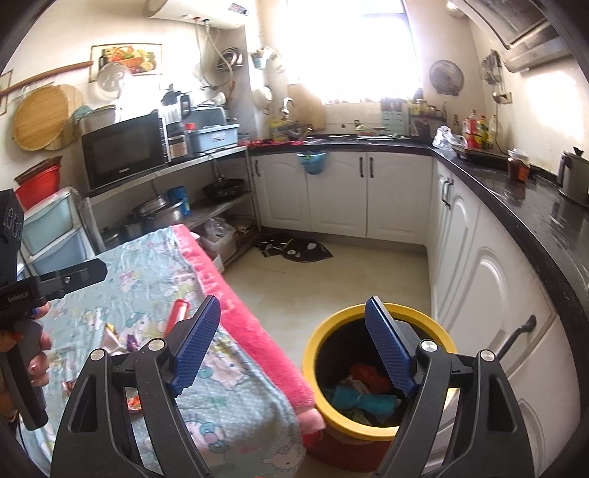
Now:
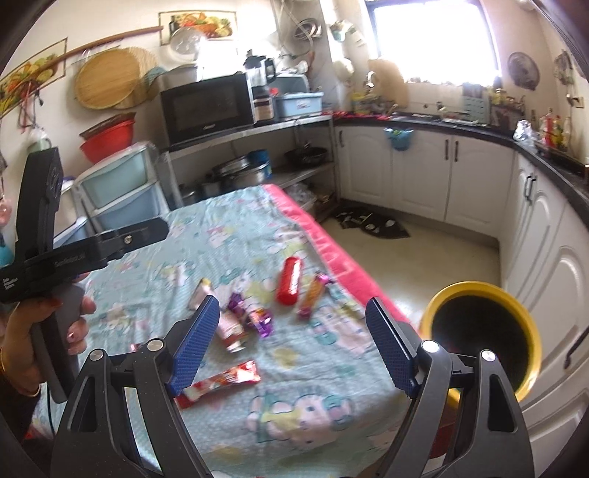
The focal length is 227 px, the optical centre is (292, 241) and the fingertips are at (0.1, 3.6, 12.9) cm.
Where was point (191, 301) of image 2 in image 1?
[101, 343]
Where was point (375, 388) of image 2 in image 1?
[243, 418]
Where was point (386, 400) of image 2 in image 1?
[257, 428]
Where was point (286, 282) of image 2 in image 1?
[172, 324]
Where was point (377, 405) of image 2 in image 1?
[248, 432]
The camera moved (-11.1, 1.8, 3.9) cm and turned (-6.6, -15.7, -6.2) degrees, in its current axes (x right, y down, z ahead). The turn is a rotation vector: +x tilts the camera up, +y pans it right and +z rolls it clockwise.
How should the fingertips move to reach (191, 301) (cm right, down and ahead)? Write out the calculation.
Same point in image 1: (101, 343)
Lens distortion: too large to triangulate
Depth ~ 31.9 cm
Right of the camera ~ -15.7 cm
Down from the camera ~ 9.4 cm
From the fingertips = (right, down, depth) - fingertips = (-15.7, 9.4, 31.9) - (0.1, 3.6, 12.9) = (-15.8, 5.8, 19.0) cm
Is that point where the fingertips would close? no
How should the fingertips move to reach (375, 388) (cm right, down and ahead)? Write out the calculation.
Same point in image 1: (243, 418)
Lens distortion: too large to triangulate
Depth ~ 20.0 cm
Right of the camera ~ 9.2 cm
Down from the camera ~ 16.4 cm
From the fingertips = (right, down, depth) - fingertips = (9.2, 16.4, 20.0) - (0.1, 3.6, 12.9) = (9.1, 12.8, 7.1) cm
Is that point where the fingertips would close? no
